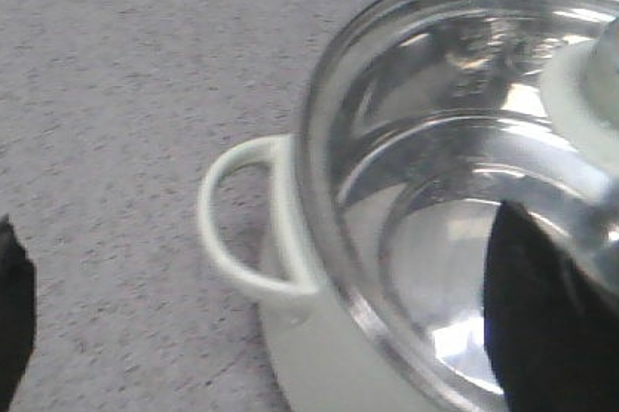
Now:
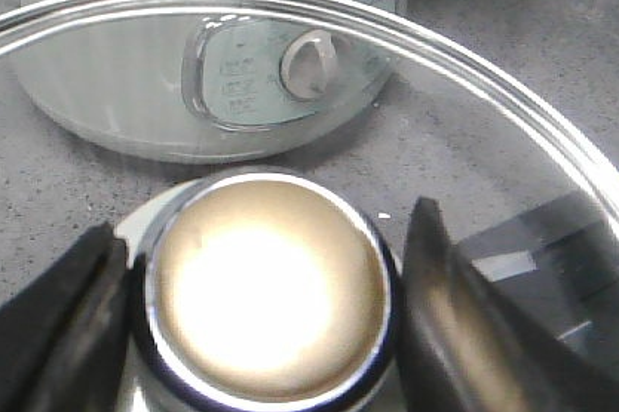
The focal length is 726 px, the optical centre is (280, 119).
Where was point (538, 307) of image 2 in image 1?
out of view
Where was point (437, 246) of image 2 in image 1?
on the gripper
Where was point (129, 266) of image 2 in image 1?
on the gripper
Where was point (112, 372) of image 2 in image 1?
on the gripper
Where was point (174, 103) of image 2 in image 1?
out of view
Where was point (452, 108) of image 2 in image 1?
out of view
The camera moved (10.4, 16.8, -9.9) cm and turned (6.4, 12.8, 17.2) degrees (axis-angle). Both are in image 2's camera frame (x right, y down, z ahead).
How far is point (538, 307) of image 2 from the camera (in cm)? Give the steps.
In image 1: out of view, so can't triangulate
Depth by eye ~ 37.1 cm
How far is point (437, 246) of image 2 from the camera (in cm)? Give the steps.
In image 1: it moves with the camera, so can't triangulate
Depth by eye ~ 10.7 cm
